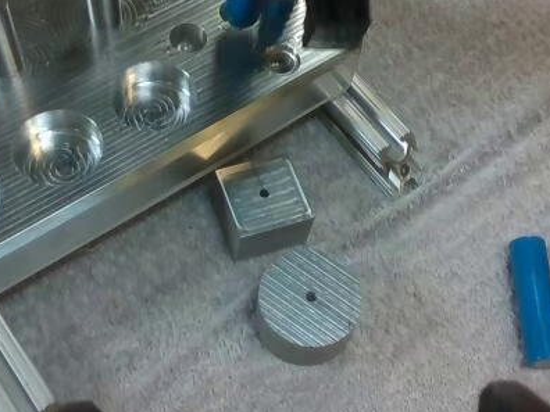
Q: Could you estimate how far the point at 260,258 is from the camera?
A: 432 mm
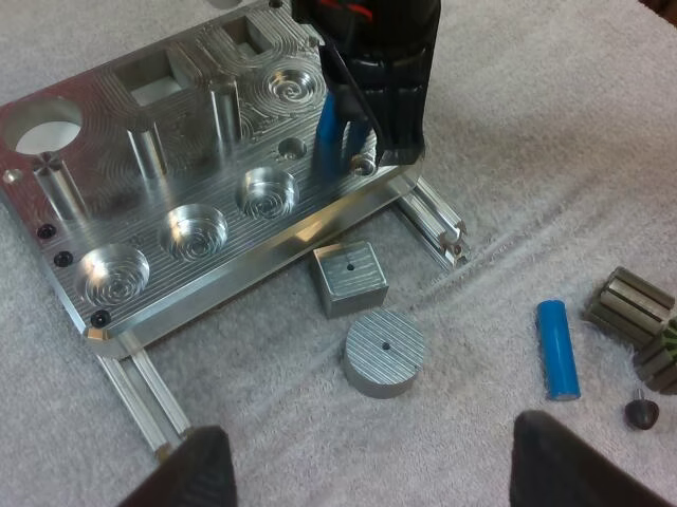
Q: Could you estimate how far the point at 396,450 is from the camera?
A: 392 mm
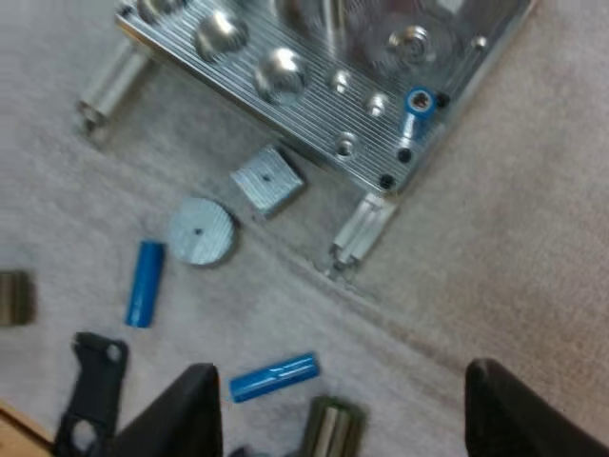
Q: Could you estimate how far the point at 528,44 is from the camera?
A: 456 mm
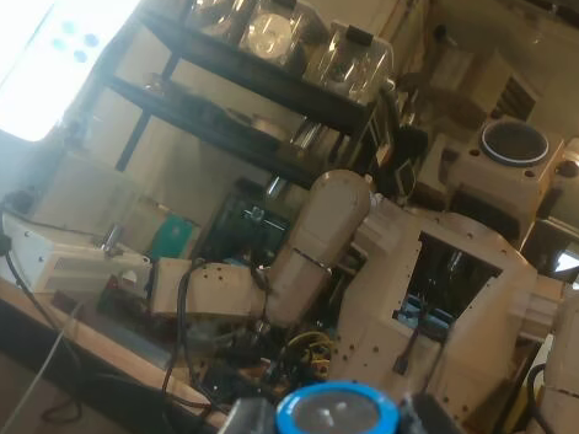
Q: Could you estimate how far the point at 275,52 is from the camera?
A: 3019 mm
